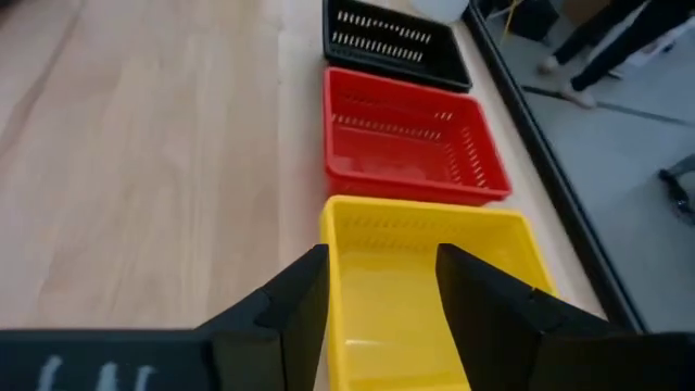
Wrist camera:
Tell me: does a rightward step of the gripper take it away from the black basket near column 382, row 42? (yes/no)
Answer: No
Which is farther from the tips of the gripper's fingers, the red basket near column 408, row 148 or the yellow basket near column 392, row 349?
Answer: red basket
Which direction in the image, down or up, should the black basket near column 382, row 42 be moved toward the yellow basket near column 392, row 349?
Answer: down
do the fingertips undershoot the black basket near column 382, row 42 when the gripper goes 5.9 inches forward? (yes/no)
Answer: Yes
